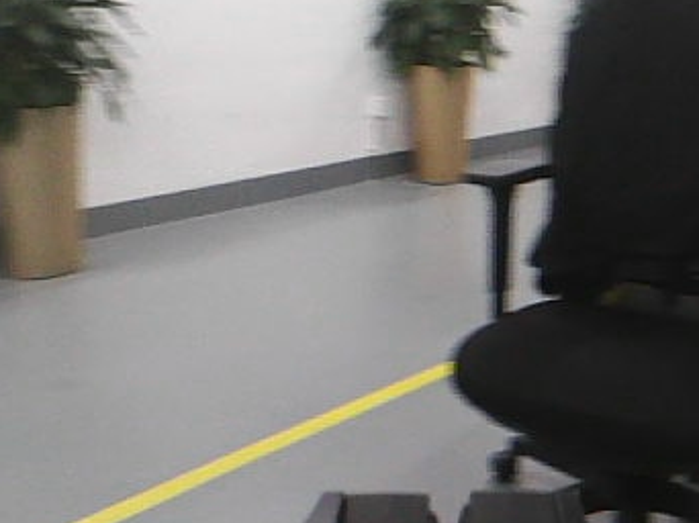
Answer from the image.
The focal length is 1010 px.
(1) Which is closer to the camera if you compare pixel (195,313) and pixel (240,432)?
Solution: pixel (240,432)
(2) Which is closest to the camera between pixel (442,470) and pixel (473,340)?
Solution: pixel (473,340)
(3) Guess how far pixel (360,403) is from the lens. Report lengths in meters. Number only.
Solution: 2.34
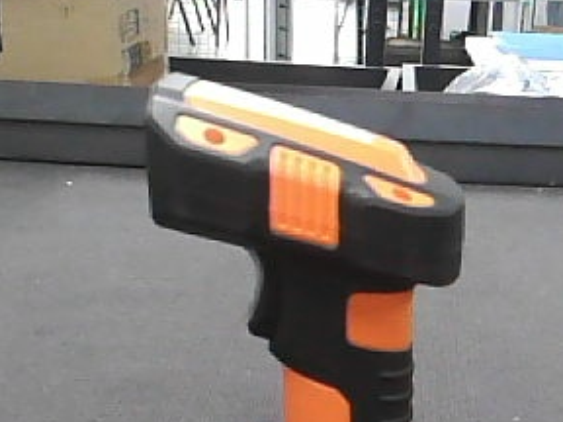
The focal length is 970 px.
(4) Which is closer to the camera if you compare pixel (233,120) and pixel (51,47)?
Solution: pixel (233,120)
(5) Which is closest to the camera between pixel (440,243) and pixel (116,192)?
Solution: pixel (440,243)
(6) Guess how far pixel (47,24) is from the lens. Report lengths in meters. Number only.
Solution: 1.00
